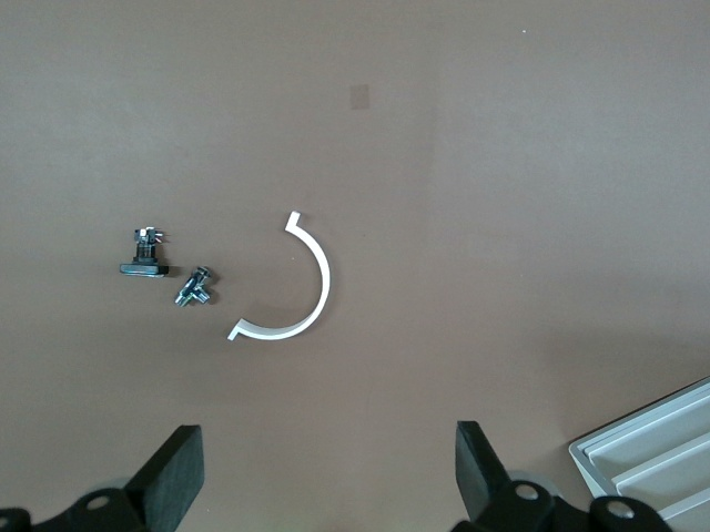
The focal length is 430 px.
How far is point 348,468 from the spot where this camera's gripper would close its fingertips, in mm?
523

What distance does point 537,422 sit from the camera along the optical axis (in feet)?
2.014

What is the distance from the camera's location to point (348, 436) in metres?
0.625

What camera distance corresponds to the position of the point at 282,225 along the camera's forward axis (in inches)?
22.60

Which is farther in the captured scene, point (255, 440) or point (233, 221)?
point (255, 440)

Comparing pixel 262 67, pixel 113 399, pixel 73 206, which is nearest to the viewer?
pixel 262 67

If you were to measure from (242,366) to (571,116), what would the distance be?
55.1 cm

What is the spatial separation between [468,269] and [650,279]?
0.806 ft

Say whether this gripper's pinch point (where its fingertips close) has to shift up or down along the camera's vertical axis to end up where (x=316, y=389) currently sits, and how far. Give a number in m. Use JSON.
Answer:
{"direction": "down", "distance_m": 0.107}

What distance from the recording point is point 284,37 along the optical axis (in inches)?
20.95

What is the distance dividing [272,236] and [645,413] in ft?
1.857

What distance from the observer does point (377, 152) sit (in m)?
0.555

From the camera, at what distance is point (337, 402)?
2.022 feet

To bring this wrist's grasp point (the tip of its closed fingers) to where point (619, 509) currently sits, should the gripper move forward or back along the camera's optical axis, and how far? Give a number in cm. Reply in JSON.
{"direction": "back", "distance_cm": 7.0}

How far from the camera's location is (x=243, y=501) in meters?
0.648

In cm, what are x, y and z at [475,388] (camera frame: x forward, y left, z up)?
(60.7, -16.5, -16.7)

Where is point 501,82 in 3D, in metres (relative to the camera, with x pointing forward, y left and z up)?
(0.535, -0.180, 0.236)

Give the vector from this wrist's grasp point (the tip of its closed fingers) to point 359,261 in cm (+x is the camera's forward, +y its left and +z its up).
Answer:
(41.6, -1.2, 7.5)

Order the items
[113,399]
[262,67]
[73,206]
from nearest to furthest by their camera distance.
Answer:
[262,67] → [73,206] → [113,399]

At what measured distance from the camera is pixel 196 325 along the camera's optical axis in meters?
0.601

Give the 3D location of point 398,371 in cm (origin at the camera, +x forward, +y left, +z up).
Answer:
(60.6, -5.7, -14.2)

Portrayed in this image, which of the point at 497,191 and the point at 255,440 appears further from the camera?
the point at 255,440

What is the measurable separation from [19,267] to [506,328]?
0.680 meters

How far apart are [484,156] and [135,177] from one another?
45.8cm

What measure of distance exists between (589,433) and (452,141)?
459mm

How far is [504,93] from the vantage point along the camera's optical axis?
0.538m

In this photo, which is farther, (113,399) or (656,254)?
(113,399)
